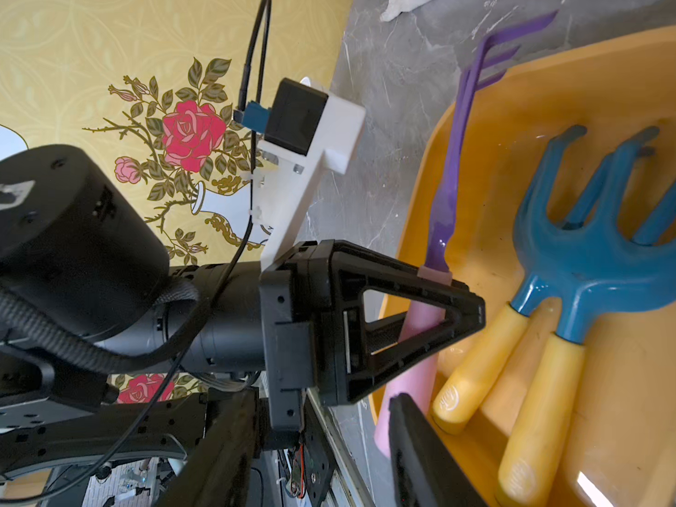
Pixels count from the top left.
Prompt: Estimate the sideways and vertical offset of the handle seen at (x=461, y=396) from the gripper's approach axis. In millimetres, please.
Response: 102 mm right and 108 mm down

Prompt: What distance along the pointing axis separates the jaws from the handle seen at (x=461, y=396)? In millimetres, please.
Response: approximately 87 mm

